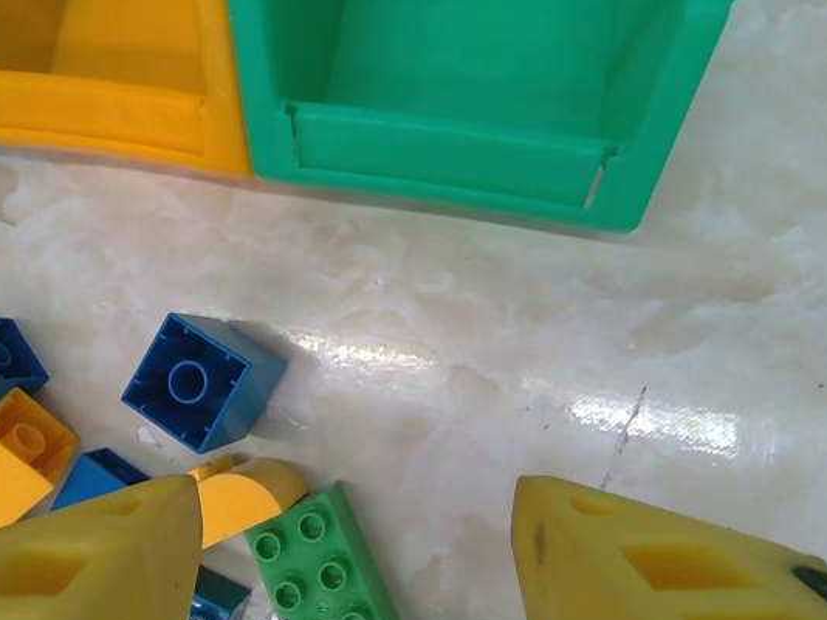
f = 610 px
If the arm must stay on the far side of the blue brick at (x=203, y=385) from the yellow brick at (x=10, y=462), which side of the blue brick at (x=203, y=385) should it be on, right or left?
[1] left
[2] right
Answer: 2
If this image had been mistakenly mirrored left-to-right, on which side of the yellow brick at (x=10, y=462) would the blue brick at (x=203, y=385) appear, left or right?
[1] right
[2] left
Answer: 2
